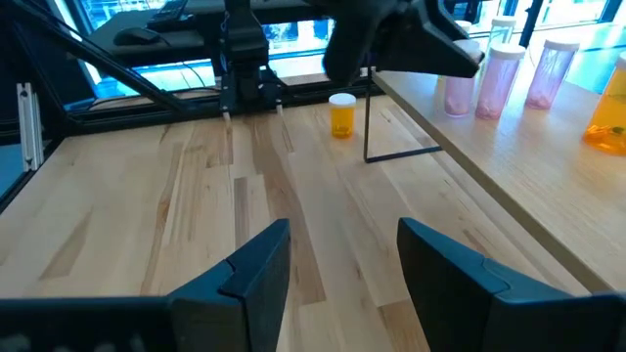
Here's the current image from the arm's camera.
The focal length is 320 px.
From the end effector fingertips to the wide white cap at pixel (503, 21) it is 355 mm.
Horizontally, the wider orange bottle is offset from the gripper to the right.
